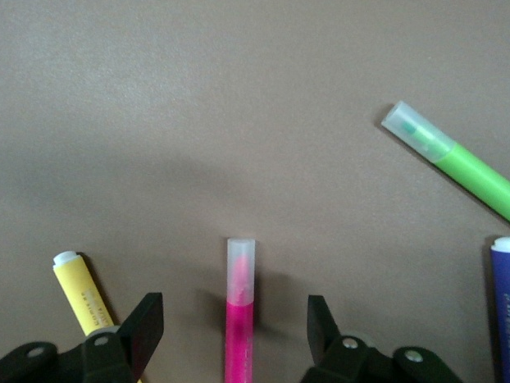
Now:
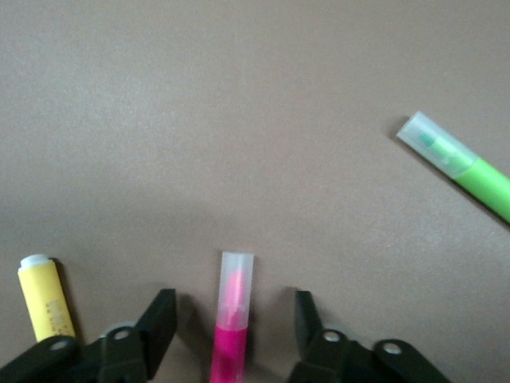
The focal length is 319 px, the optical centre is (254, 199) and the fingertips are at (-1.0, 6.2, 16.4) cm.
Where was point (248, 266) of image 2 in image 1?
[251, 252]
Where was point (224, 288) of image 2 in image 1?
[231, 271]
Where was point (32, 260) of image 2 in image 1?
[63, 257]
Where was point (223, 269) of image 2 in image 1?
[229, 255]
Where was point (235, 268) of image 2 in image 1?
[240, 254]
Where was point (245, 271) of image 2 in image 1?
[248, 256]
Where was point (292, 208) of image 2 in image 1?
[287, 197]
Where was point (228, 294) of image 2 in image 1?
[235, 276]
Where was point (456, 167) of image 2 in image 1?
[435, 154]
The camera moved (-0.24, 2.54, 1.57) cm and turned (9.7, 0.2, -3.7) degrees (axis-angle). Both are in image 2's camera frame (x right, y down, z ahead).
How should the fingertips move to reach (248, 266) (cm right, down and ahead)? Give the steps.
Same point in image 1: (251, 252)
Lens distortion: small
Without the rotation = (251, 252) rotated by (-9.7, -0.2, 3.7) degrees = (244, 309)
Disparity in y = 309 - 266 = 43 px
Pixels from centre = 309 - 199 = 110 px
Depth = (focal length * move down - pixels from centre * move ahead) / disparity = (319 * 2.54 - 110 * 1.57) / 43 = (810.26 - 172.7) / 43 = 637.56 / 43 = 14.8 cm
Right of the camera = (x - centre x) * depth / focal length = (248 - 254) * 14.8 / 319 = -0.3 cm
Down from the camera = (y - centre y) * depth / focal length = (266 - 199) * 14.8 / 319 = 3.1 cm
From the fingertips = (right, down, depth) - fingertips = (-0.3, 3.1, 14.8) - (-1.0, 6.2, 16.4) = (0.7, -3.1, -1.6) cm
Between the fingers? no
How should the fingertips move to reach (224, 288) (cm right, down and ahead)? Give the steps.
Same point in image 1: (231, 271)
Lens distortion: small
Without the rotation = (231, 271) rotated by (-9.7, -0.2, 3.7) degrees = (222, 329)
Disparity in y = 329 - 288 = 41 px
Pixels from centre = 329 - 199 = 130 px
Depth = (focal length * move down - pixels from centre * move ahead) / disparity = (319 * 2.54 - 130 * 1.57) / 41 = (810.26 - 204.1) / 41 = 606.16 / 41 = 14.8 cm
Right of the camera = (x - centre x) * depth / focal length = (224 - 254) * 14.8 / 319 = -1.4 cm
Down from the camera = (y - centre y) * depth / focal length = (288 - 199) * 14.8 / 319 = 4.1 cm
From the fingertips = (right, down, depth) - fingertips = (-1.4, 4.1, 14.8) - (-1.0, 6.2, 16.4) = (-0.4, -2.1, -1.6) cm
Between the fingers? no
